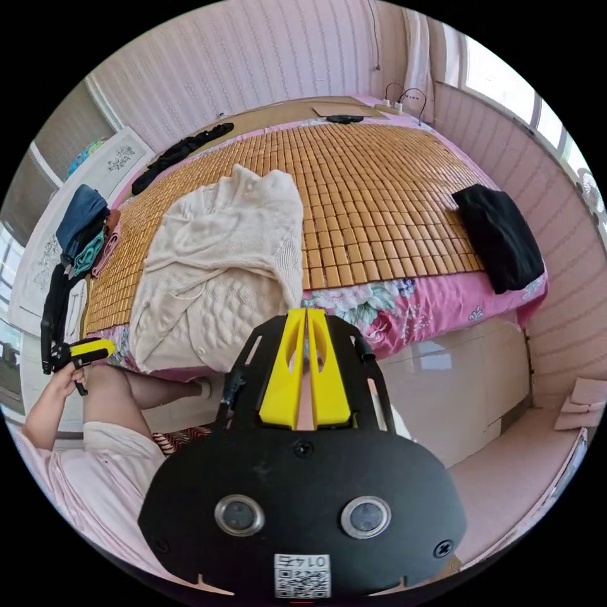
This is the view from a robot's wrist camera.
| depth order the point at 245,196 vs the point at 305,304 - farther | point at 245,196 |
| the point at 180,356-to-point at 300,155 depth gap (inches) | 4.8 |
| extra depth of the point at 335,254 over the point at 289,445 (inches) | 9.8 |
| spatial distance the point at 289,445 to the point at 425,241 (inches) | 14.7 |
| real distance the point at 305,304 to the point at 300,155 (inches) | 18.7 |
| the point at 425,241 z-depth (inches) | 11.0 |
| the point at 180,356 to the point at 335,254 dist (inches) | 13.8 |
